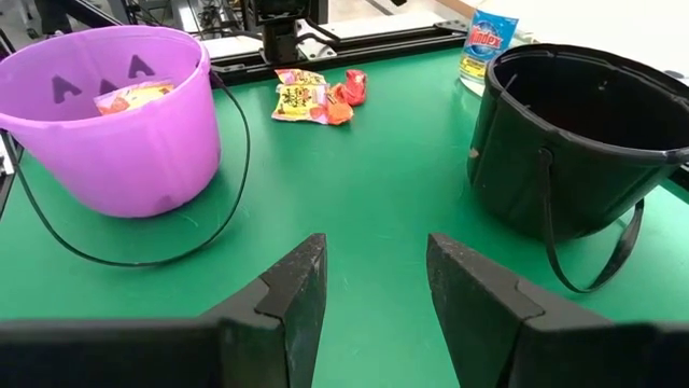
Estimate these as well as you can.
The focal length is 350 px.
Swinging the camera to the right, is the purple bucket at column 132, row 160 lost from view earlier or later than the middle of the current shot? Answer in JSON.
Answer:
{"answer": "earlier"}
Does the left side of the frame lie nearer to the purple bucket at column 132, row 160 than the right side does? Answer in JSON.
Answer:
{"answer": "yes"}
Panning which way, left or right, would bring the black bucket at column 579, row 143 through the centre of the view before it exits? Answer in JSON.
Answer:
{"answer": "right"}
